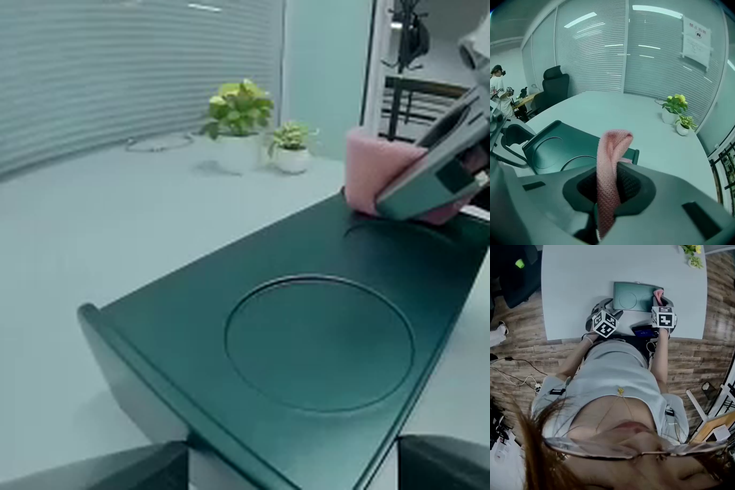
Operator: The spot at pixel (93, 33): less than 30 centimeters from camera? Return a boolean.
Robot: false
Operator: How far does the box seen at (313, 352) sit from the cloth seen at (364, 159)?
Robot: 14.7 centimeters
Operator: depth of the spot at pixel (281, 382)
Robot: 10.8 centimeters
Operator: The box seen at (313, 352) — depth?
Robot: 12.0 centimeters
